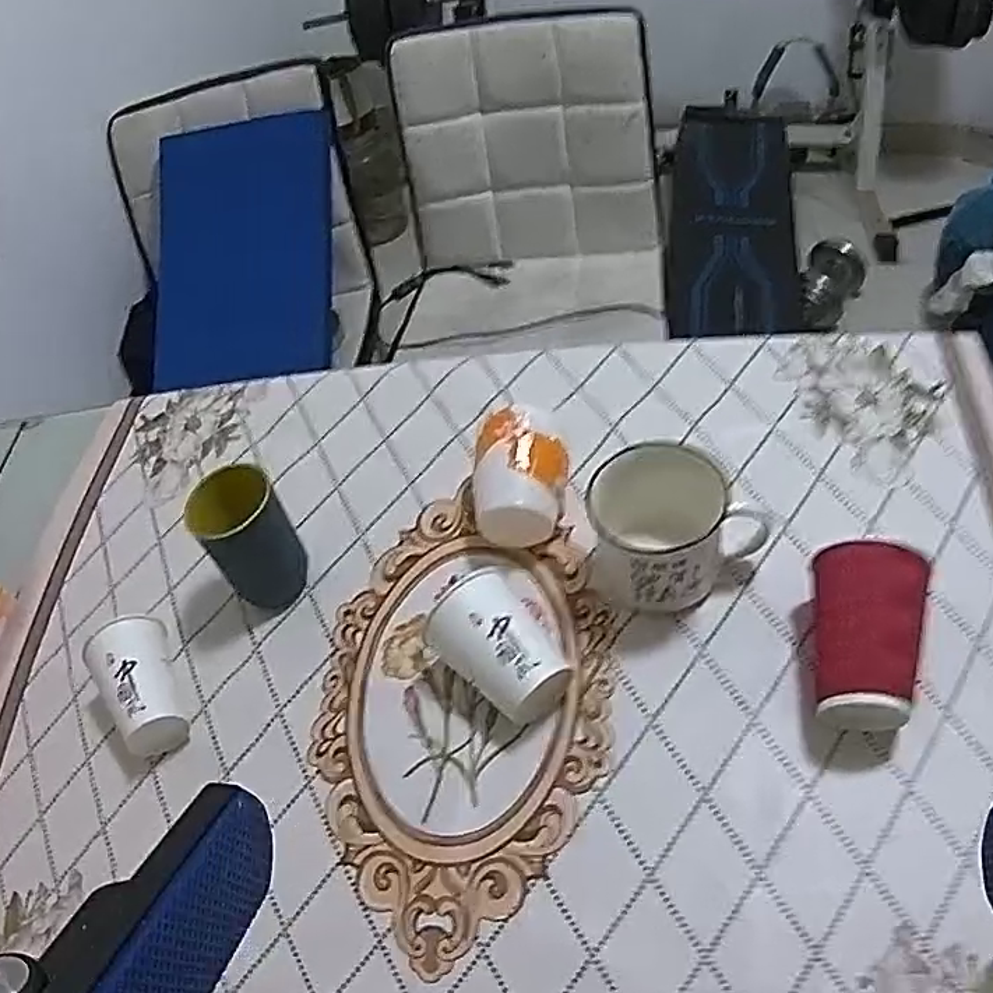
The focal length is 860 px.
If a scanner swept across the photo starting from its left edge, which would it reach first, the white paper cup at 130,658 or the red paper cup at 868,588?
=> the white paper cup
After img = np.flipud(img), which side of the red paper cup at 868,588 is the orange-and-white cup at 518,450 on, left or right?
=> left
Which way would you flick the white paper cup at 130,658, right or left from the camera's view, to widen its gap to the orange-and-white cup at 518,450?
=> left
